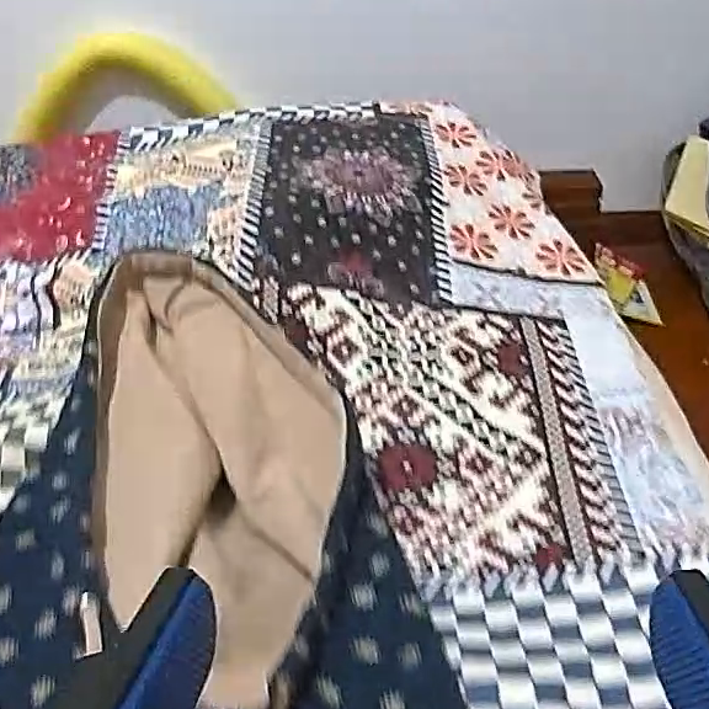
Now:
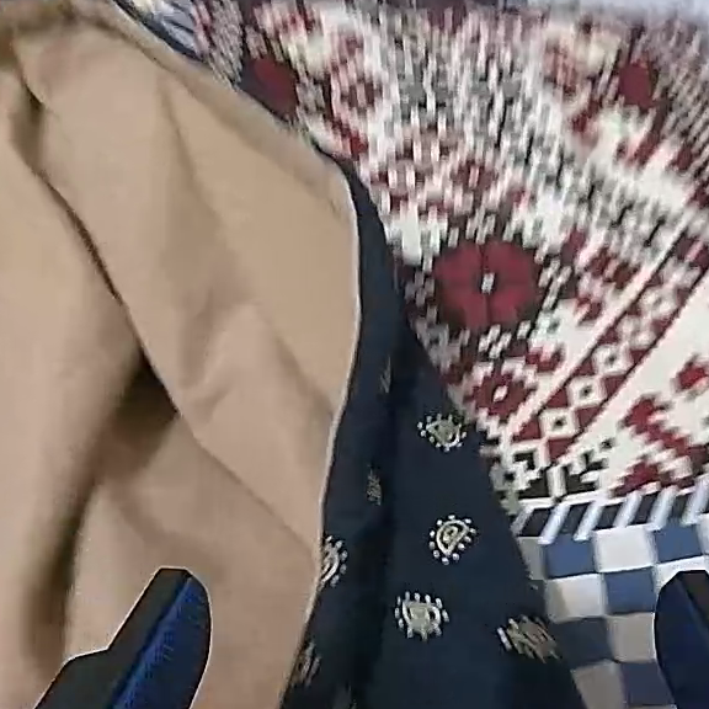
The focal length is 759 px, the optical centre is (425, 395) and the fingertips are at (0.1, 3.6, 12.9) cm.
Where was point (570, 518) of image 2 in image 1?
[439, 584]
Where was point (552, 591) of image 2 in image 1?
[428, 617]
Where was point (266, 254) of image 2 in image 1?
[294, 431]
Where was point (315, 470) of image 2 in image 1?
[316, 535]
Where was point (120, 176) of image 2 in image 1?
[212, 375]
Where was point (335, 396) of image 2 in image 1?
[326, 505]
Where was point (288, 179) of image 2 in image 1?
[307, 393]
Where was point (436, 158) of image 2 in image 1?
[384, 393]
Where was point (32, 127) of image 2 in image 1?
[153, 333]
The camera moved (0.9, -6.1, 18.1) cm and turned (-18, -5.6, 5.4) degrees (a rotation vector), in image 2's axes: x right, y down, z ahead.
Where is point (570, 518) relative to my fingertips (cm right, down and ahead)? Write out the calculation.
Same point in image 1: (439, 584)
Lens distortion: small
Corrected for the turn = (439, 584) rotated by (18, 5.6, -5.4) degrees = (519, 337)
Parallax in y = 337 - 518 = -181 px
Pixels from centre = 337 - 395 = -58 px
Depth = (focal length × move down - pixels from centre × move ahead) / parallax = (759 × (-6.1) - (-58) × 18.1) / (-181) = (-4629.9 - (-1049.8)) / (-181) = -3580.1 / (-181) = 19.8 cm
Right of the camera = (x - centre x) × depth / focal length = (570 - 425) × 19.8 / 759 = 3.8 cm
Down from the camera = (y - centre y) × depth / focal length = (518 - 395) × 19.8 / 759 = 3.2 cm
From the fingertips = (right, down, depth) - fingertips = (3.8, 3.2, 19.8) - (0.1, 3.6, 12.9) = (3.7, -0.4, 6.9) cm
Between the fingers? no
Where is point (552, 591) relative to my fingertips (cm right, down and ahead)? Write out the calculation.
Same point in image 1: (428, 617)
Lens distortion: small
Corrected for the turn = (428, 617) rotated by (18, 5.6, -5.4) degrees = (511, 369)
Parallax in y = 369 - 591 = -222 px
Pixels from centre = 369 - 395 = -26 px
Depth = (focal length × move down - pixels from centre × move ahead) / parallax = (759 × (-6.1) - (-26) × 18.1) / (-222) = (-4629.9 - (-470.6)) / (-222) = -4159.3 / (-222) = 18.7 cm
Right of the camera ≈ 3.2 cm
Down from the camera ≈ 5.0 cm
From the fingertips = (right, down, depth) - fingertips = (3.2, 5.0, 18.7) - (0.1, 3.6, 12.9) = (3.1, 1.4, 5.8) cm
Between the fingers? no
